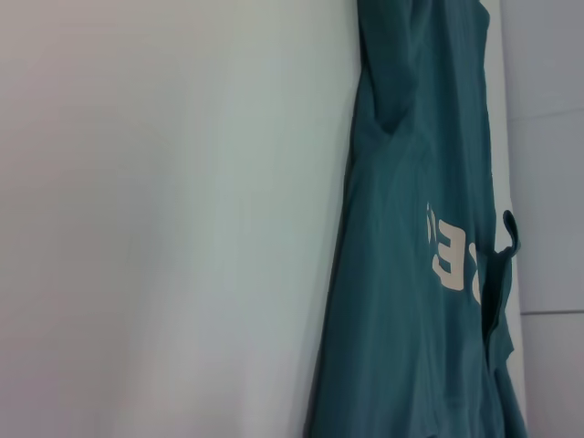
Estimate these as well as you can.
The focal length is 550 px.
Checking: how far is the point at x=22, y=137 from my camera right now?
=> It's roughly 11.3 cm from the lens.
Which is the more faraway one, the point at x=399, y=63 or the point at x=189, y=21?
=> The point at x=399, y=63, it's more distant.
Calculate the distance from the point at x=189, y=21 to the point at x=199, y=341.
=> It comes to 9.5 cm.
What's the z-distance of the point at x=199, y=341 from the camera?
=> Depth: 15.7 cm.
